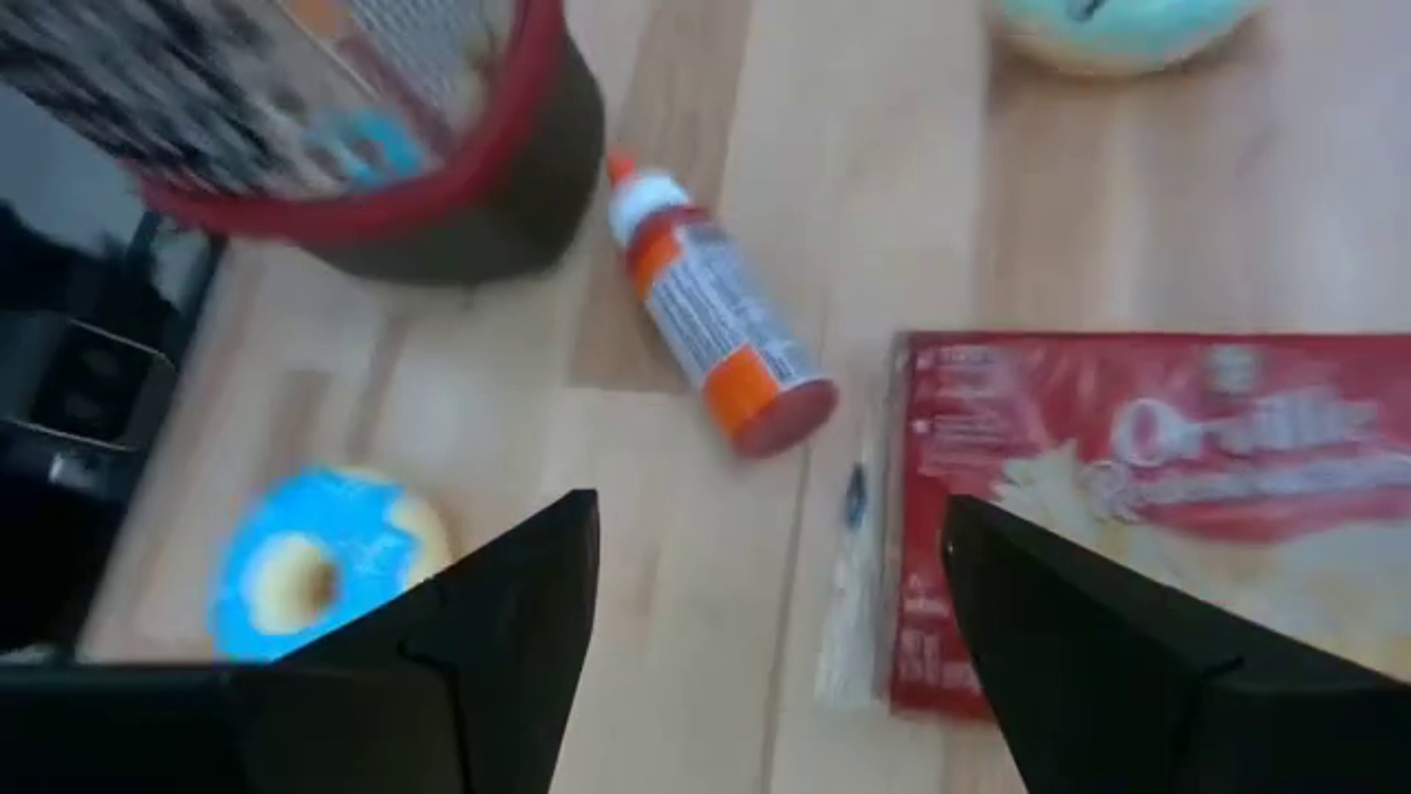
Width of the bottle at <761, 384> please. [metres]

0.032 m

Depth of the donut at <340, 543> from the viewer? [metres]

0.229 m

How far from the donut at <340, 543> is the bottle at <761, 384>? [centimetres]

14.5 cm

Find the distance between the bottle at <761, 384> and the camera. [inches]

7.7 in

